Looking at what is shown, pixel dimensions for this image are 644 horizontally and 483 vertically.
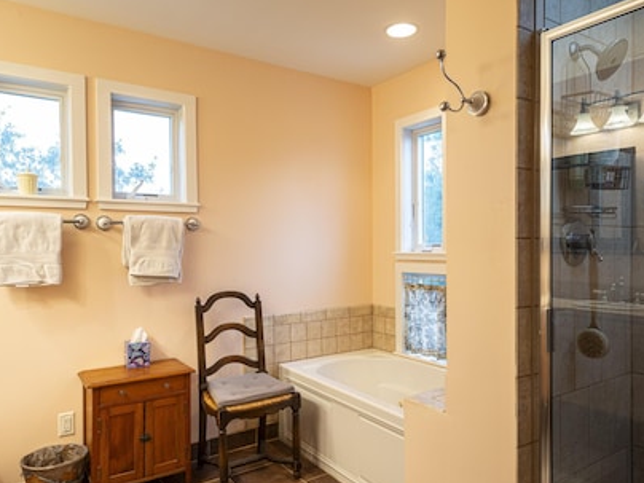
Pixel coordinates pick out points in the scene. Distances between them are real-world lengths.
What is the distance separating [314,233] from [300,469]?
1.53 metres

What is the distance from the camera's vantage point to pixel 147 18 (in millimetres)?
2678

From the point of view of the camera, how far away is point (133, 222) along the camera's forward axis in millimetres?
2686

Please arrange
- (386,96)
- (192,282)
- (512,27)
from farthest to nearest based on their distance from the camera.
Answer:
1. (386,96)
2. (192,282)
3. (512,27)

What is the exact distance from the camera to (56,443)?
2.57m

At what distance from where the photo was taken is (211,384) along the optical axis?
2794 millimetres

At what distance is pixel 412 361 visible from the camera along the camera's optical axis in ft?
10.8

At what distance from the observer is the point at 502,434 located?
4.82 ft

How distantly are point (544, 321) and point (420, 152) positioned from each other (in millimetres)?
2177

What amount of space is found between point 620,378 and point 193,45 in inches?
109

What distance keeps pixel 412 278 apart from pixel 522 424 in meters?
1.98

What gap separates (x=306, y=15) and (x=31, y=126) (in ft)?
5.04

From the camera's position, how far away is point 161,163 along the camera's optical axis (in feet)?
9.94

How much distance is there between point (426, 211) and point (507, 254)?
1959 mm

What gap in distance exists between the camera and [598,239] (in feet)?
5.23

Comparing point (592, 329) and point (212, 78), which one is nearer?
point (592, 329)

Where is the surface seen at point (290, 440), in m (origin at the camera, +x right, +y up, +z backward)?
(-0.20, -1.30, -3.15)

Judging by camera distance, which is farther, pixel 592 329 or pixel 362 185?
pixel 362 185

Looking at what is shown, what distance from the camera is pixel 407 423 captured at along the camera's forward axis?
181cm

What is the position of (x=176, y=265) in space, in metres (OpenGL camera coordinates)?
(-0.80, -0.14, -2.75)

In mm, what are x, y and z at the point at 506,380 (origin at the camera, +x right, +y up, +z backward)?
(569, -429, -1468)

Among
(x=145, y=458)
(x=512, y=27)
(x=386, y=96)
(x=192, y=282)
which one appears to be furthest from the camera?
(x=386, y=96)

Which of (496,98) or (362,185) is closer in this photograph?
(496,98)
